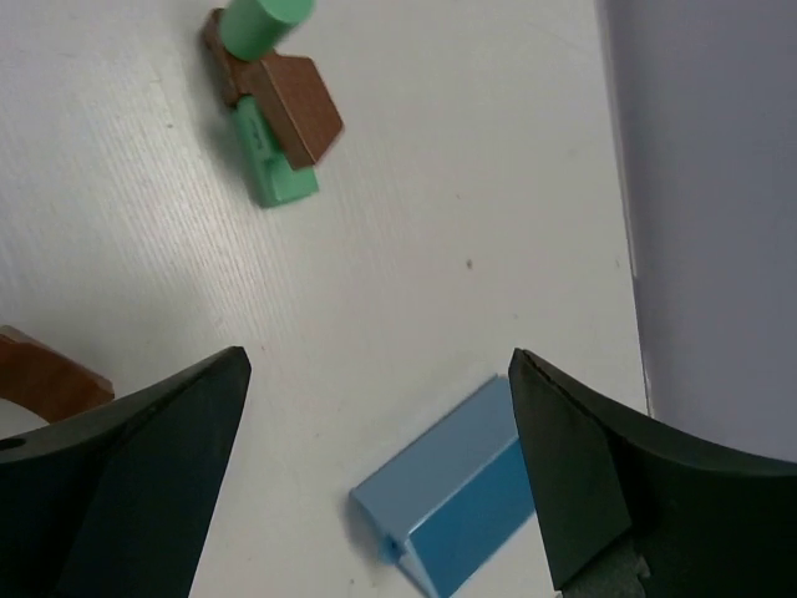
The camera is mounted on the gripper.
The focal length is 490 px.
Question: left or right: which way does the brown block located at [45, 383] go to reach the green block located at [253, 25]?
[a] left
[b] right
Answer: [b]

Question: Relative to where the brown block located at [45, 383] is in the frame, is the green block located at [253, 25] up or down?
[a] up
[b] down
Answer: [a]

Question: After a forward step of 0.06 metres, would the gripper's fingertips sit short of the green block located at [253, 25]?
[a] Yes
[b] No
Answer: [a]

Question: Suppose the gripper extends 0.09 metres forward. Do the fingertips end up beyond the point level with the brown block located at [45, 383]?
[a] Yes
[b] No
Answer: [a]

